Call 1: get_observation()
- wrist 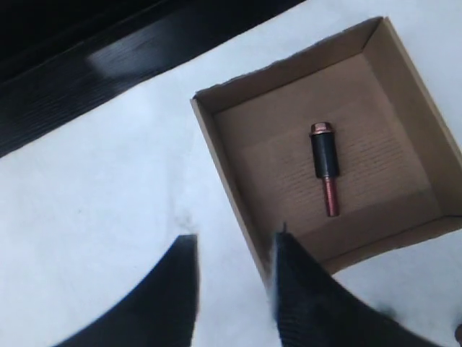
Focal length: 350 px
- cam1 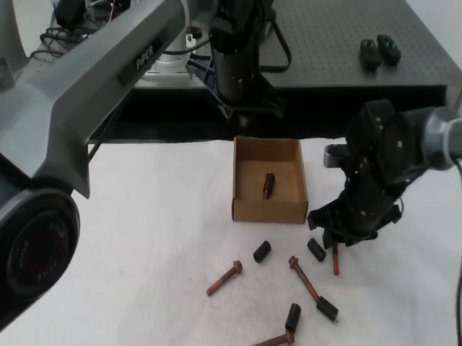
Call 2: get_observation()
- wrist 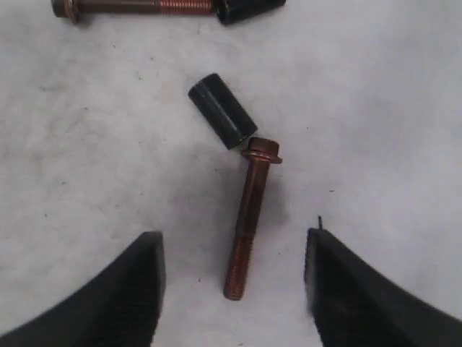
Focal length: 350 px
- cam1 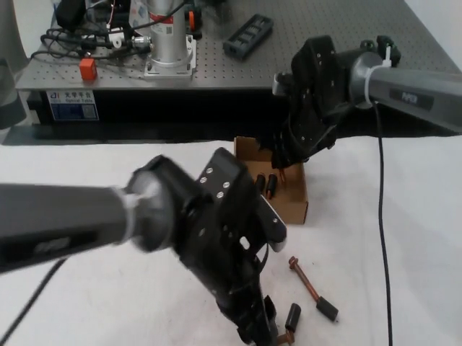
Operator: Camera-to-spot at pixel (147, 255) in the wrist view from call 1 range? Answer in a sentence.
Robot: The depth of the spot at pixel (147, 255) in the wrist view from call 1 is 29.8 centimeters.
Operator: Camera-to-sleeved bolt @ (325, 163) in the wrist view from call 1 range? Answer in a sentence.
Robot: The sleeved bolt @ (325, 163) in the wrist view from call 1 appears at a camera distance of 27.5 centimeters.
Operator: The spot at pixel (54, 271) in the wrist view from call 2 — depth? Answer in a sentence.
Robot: From where the picture was taken, the spot at pixel (54, 271) in the wrist view from call 2 is about 15.3 centimeters away.
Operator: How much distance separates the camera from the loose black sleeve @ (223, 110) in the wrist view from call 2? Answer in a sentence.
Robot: From the lens, the loose black sleeve @ (223, 110) in the wrist view from call 2 is about 16.1 centimeters away.
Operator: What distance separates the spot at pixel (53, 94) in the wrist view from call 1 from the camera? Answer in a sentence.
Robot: The estimated depth of the spot at pixel (53, 94) in the wrist view from call 1 from the camera is 32.8 centimeters.
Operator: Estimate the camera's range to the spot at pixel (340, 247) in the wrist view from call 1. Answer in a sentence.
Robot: The spot at pixel (340, 247) in the wrist view from call 1 has a depth from the camera of 27.8 centimeters.
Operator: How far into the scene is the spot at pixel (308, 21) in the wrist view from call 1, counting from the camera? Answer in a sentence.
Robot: The camera is separated from the spot at pixel (308, 21) in the wrist view from call 1 by 30.8 centimeters.
